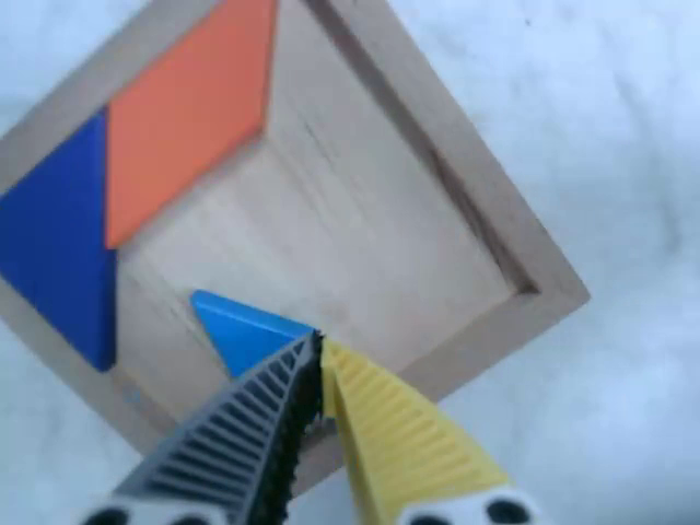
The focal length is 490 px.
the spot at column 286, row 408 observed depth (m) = 0.10
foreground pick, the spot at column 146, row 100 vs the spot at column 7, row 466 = spot at column 146, row 100
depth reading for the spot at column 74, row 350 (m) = 0.14
